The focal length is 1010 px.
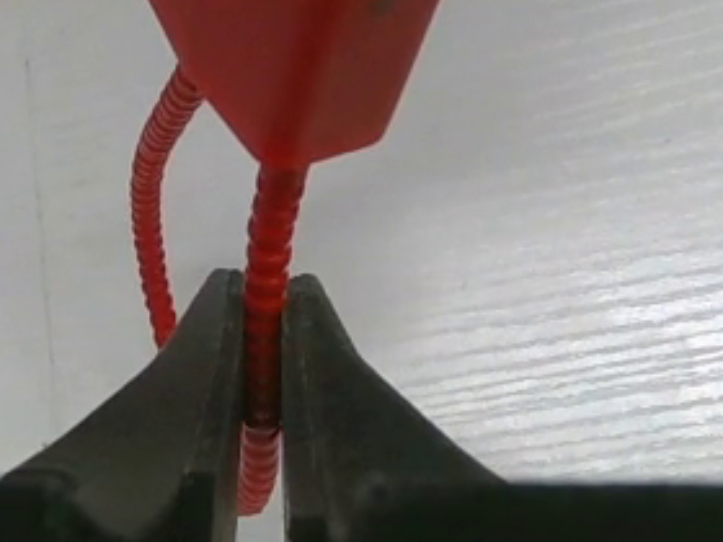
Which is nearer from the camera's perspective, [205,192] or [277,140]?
[277,140]

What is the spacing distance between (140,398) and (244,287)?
0.116 ft

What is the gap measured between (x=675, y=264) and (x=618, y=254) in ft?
0.042

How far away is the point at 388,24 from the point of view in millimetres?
95

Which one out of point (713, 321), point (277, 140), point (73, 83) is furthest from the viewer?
point (73, 83)

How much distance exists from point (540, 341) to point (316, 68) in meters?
0.152

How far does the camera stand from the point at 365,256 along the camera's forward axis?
0.798 feet

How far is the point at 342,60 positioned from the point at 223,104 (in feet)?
0.061

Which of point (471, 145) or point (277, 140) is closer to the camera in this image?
point (277, 140)

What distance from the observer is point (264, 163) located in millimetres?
107

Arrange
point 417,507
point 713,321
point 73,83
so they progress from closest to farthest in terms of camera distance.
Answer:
point 417,507, point 713,321, point 73,83

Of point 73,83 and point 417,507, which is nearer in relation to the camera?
point 417,507

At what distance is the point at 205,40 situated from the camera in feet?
0.355

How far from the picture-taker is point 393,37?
97mm

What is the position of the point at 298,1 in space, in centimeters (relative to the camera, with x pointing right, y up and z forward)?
(-0.6, 2.5, 9.1)

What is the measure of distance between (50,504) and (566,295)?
0.211 m

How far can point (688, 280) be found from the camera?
0.778 ft

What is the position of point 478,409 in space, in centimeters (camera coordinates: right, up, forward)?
(2.6, -3.1, 23.5)

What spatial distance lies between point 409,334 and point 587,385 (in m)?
0.041

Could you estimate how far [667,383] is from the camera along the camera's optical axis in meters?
0.233

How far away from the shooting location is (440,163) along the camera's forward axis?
0.246 m

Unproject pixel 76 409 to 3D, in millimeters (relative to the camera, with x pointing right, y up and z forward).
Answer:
(-69, -33, 242)

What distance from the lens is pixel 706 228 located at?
0.785 ft
